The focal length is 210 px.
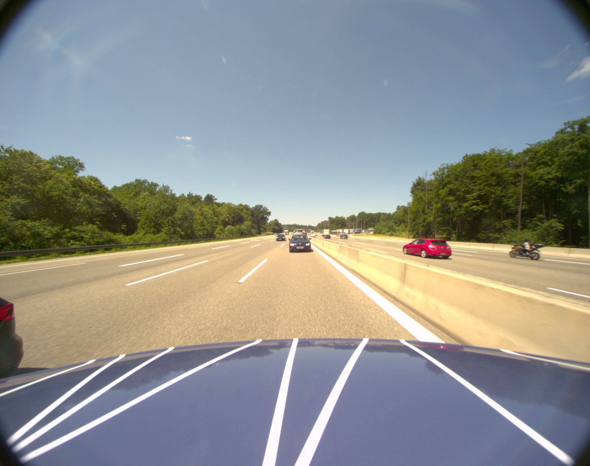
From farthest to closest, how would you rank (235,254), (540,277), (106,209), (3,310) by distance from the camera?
(106,209) > (235,254) > (540,277) > (3,310)

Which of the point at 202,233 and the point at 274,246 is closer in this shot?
the point at 274,246

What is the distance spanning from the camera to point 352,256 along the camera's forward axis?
8.74 metres

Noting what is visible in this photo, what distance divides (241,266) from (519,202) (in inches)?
2652

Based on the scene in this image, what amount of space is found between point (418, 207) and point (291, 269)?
8226cm

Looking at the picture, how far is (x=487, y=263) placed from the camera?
14030 mm

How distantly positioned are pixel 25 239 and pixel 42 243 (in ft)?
3.43

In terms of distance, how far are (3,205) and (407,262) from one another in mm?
34531

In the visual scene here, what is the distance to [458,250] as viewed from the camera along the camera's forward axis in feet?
41.4

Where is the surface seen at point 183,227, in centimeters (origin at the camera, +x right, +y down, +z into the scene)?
(-2546, -184, 4691)

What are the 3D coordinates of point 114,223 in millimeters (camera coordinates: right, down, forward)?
(-38957, -2579, 44491)

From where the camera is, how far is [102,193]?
39.2 metres

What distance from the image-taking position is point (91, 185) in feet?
125

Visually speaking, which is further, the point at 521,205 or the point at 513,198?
the point at 513,198

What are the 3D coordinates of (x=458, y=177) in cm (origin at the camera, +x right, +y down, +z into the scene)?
(5174, -1838, 6603)

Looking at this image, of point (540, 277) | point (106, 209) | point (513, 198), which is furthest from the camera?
point (513, 198)

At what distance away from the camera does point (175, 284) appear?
23.3ft

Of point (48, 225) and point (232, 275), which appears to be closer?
point (232, 275)

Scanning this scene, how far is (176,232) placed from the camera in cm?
4379

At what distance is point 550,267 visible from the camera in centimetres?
1301

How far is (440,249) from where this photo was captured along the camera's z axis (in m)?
13.7

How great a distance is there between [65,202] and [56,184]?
86.2 inches

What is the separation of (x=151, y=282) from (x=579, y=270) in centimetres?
2204
